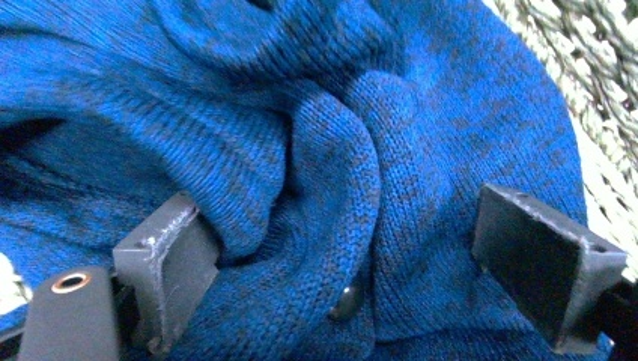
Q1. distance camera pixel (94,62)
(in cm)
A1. 8.1 centimetres

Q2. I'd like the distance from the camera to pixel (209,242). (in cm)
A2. 8.4 centimetres

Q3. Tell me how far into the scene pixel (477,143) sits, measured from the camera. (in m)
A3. 0.089 metres

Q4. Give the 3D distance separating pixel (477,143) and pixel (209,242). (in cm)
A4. 7.6 centimetres

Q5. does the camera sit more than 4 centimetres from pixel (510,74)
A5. Yep

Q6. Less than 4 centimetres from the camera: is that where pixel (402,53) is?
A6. Nope

